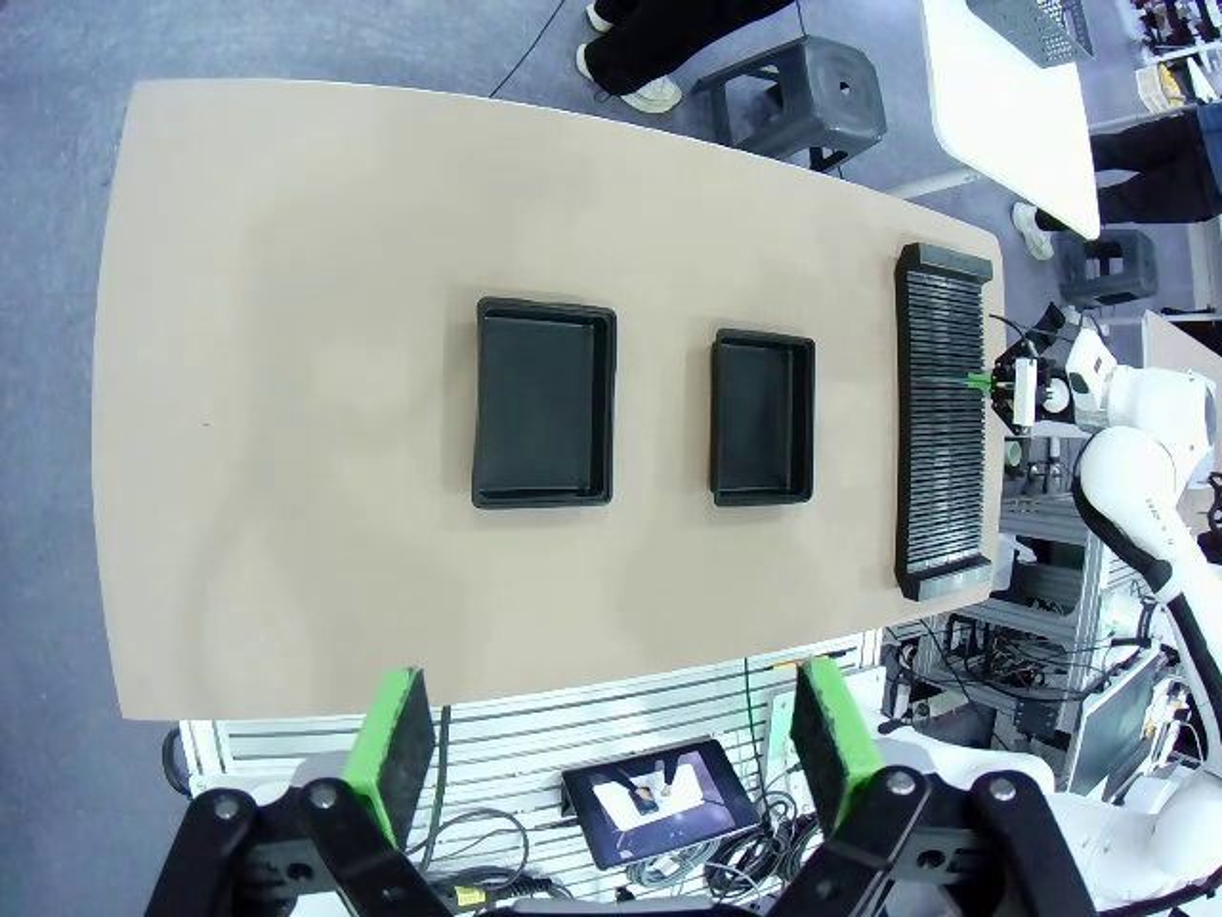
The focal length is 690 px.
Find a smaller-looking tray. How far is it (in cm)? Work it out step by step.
Position in the image: (760, 467)
Endpoints: (761, 506), (764, 334)
Span in the image = √((764 - 761)² + (506 - 334)²) = 172 px
Actual span ≈ 19.1 cm
Distance from the camera = focal length · actual span / span in the image = 690 · 19.1 / 172 = 76.6 cm
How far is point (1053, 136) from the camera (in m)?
1.068
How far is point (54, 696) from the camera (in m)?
1.108
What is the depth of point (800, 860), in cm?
100.1
